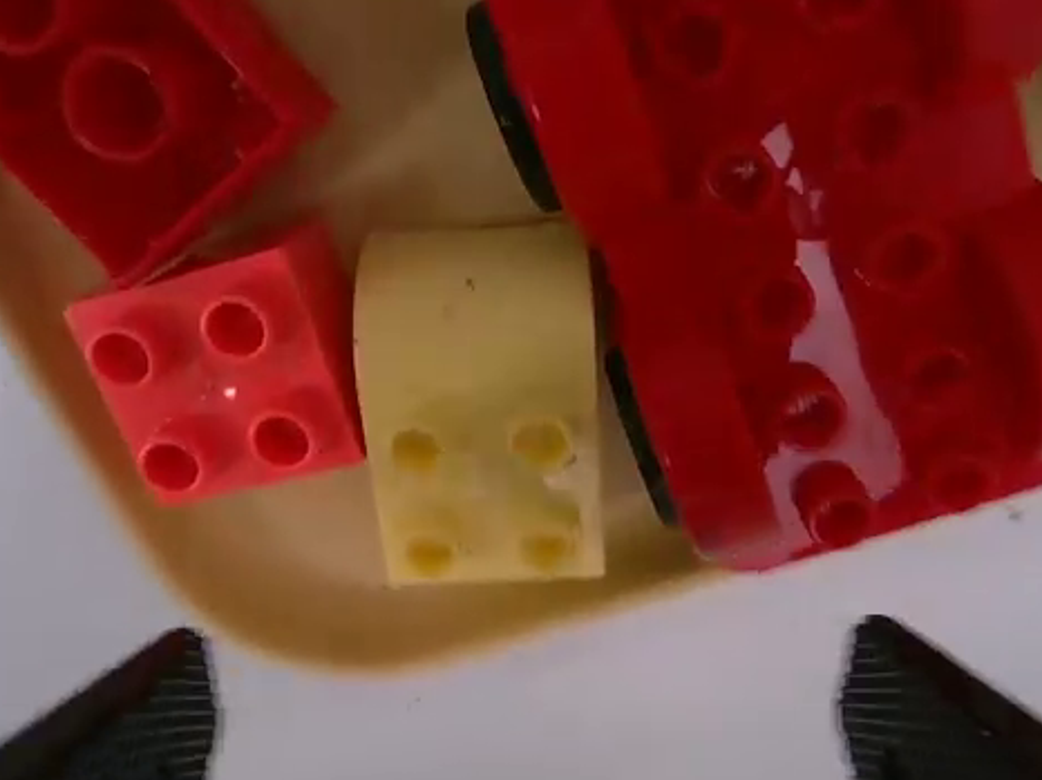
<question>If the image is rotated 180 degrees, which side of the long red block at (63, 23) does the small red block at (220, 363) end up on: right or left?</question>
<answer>Left.</answer>
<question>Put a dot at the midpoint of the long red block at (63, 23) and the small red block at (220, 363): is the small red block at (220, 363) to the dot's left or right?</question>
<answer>Right.</answer>
